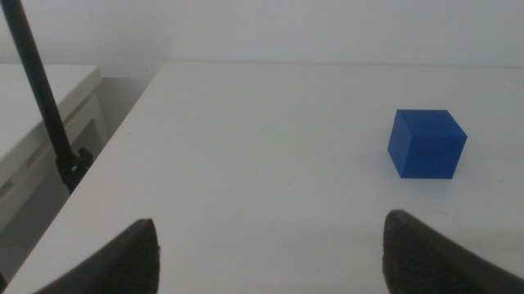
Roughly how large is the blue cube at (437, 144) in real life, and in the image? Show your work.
Physical size ≈ 7.3 cm
Opposite edges: (389, 144), (464, 144)
Size in the image = 464 − 389 = 75 px
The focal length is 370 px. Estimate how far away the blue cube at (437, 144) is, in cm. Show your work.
Depth = focal length × physical size ÷ size in the image = 370 × 7.3 ÷ 75 = 36.0 cm
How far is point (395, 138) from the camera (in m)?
0.380
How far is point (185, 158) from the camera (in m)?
0.394
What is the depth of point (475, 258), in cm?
8.5
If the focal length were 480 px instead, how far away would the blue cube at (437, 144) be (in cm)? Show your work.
Depth = focal length × physical size ÷ size in the image = 480 × 7.3 ÷ 75 = 46.7 cm
